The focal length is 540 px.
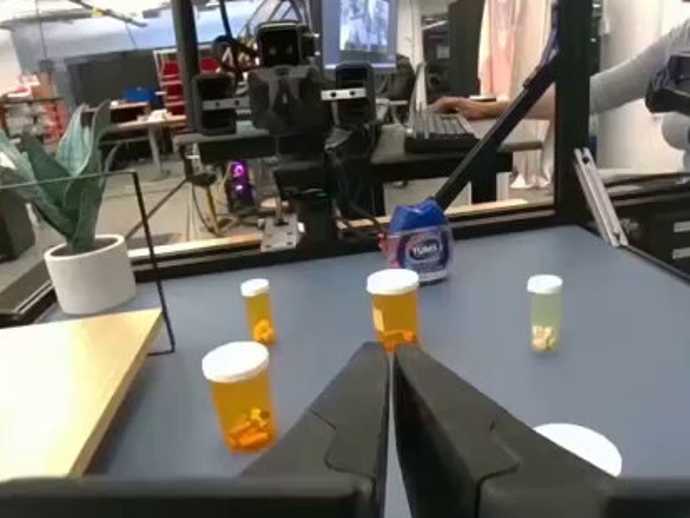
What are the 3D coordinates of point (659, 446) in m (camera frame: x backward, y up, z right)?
(-0.286, -0.101, 0.168)

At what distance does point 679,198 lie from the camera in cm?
71.1

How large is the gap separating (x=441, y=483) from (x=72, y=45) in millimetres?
4042

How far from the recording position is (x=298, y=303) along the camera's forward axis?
1.584 ft

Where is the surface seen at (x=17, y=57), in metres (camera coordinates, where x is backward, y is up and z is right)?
(-3.412, 1.277, -2.079)

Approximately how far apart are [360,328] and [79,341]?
217 mm

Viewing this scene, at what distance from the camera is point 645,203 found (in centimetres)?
71.0

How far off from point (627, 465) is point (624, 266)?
24.7 centimetres

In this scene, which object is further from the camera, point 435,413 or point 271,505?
point 435,413

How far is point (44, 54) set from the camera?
3.43 meters

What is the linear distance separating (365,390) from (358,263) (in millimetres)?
477

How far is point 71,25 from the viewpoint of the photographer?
3.40 meters

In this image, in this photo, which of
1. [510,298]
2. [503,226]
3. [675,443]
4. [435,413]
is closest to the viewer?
[435,413]

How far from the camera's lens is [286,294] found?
0.50 meters

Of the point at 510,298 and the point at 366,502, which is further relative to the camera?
the point at 510,298

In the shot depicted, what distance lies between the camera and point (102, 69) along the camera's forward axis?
11.502 feet

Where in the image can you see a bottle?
(391, 308)

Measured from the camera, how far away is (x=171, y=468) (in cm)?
31.3
